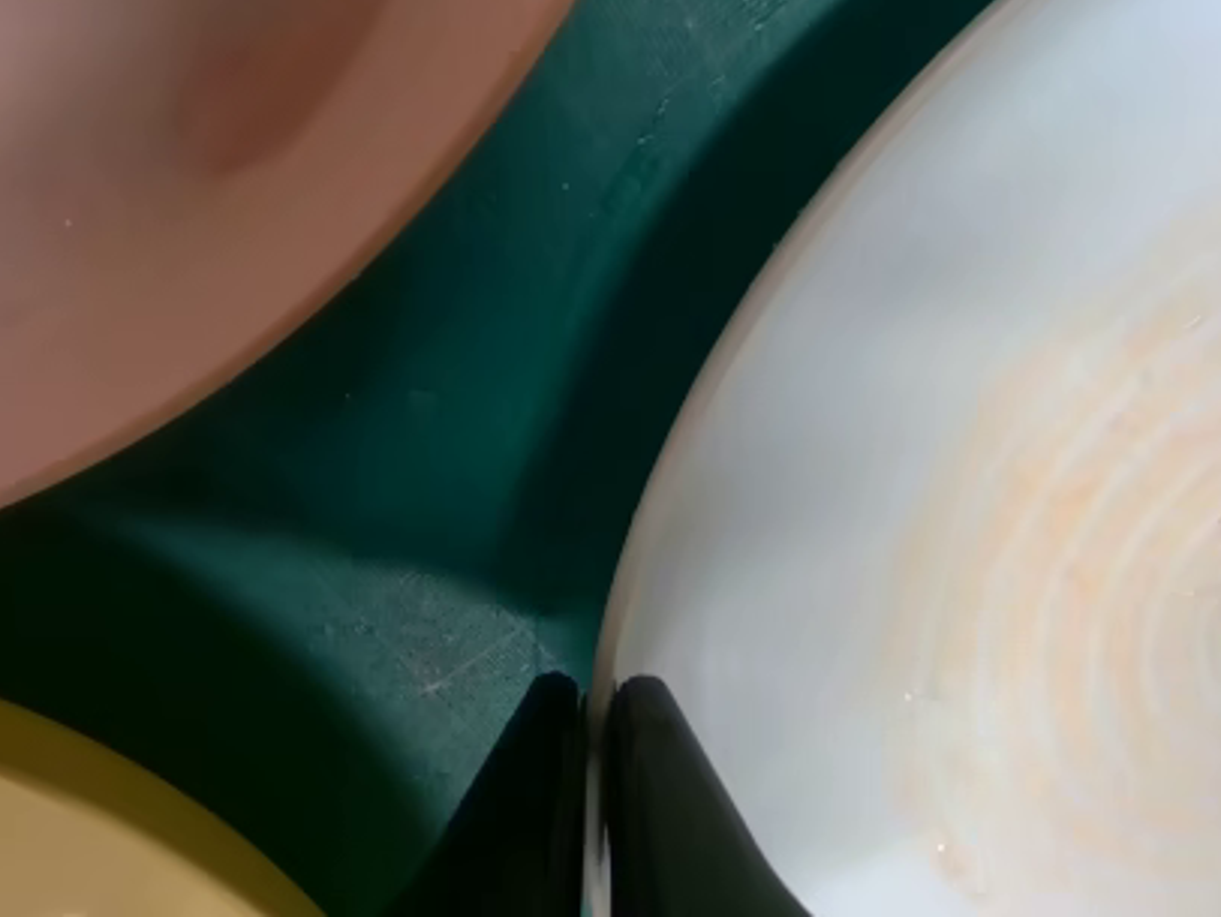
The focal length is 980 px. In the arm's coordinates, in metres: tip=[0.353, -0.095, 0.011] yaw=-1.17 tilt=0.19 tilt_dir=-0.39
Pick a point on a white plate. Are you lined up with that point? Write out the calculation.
White plate: at (1084, 596)
Spot straight below the gripper: (569, 633)
Error right in the picture ≈ 0.059 m
Error up in the picture ≈ 0.003 m
Picture right, in the arm's axes = (cos(yaw), sin(yaw)) = (cos(-1.17), sin(-1.17)) = (0.390, -0.921)
Picture up, in the arm's axes = (-sin(yaw), cos(yaw)) = (0.921, 0.390)
Move = error right × picture right + error up × picture up = 0.059 × (0.390, -0.921) + 0.003 × (0.921, 0.390) = (0.026, -0.053) m
New position = tip + move = (0.353, -0.095) + (0.026, -0.053) = (0.379, -0.148) m
Length of the move = √(0.026² + (-0.053)²) = 0.059 m
Lined up (within 0.02 m)? 0.059 ≥ 0.02, so no
